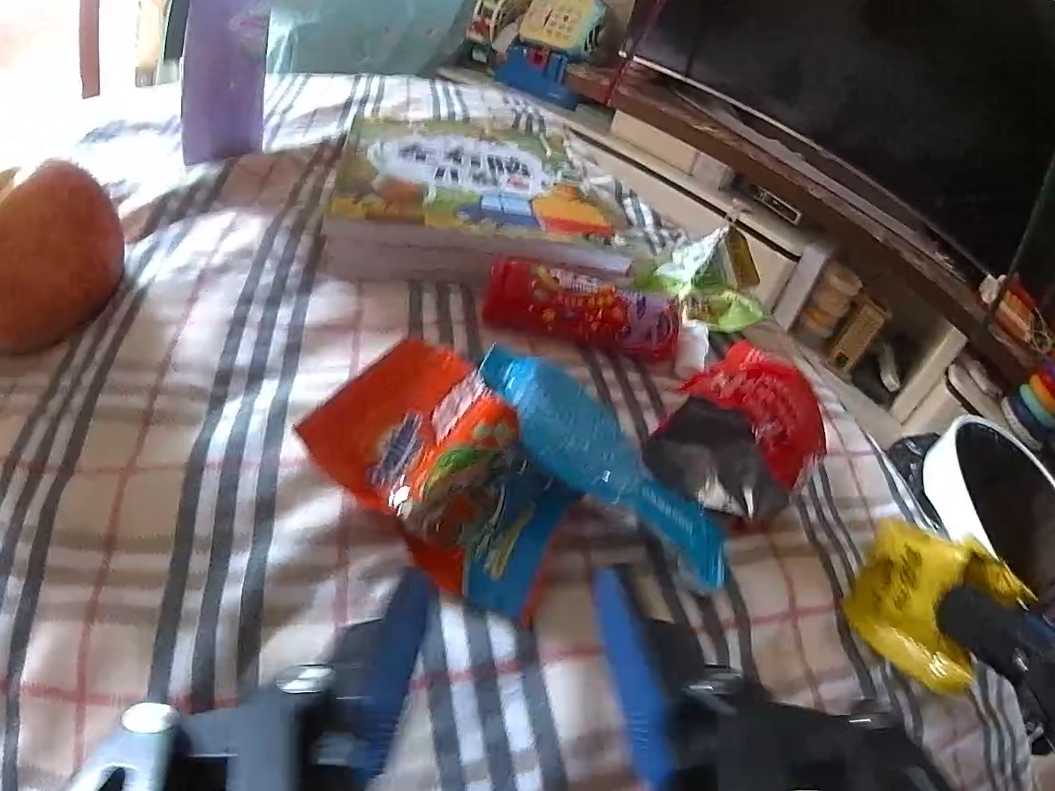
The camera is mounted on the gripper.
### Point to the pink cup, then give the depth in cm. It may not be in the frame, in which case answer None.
None

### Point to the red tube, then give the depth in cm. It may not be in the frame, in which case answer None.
580,311, 23.7cm

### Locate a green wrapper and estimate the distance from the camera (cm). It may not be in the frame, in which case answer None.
703,285, 27.5cm

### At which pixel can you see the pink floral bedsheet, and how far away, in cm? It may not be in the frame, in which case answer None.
None

